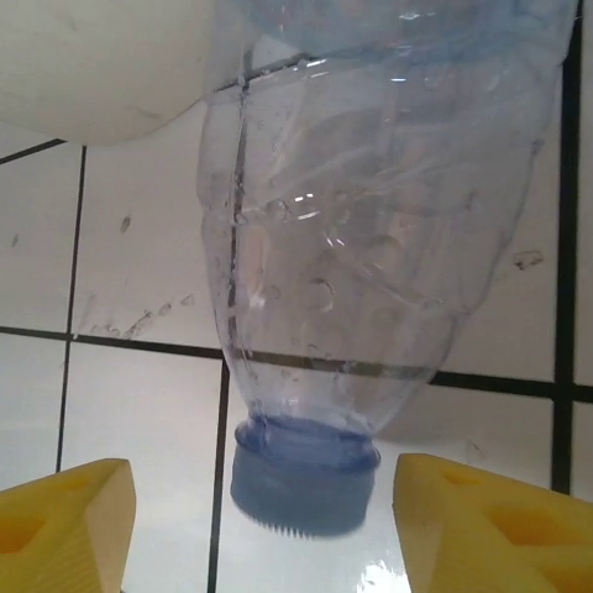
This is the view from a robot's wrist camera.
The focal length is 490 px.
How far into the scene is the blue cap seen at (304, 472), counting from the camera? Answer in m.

About 0.095 m.

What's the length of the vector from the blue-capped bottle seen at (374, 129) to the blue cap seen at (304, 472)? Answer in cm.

Close to 8.9 cm.

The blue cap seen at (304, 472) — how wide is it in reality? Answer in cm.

Close to 2.9 cm.

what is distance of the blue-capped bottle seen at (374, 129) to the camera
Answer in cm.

Maybe 12.9 cm.

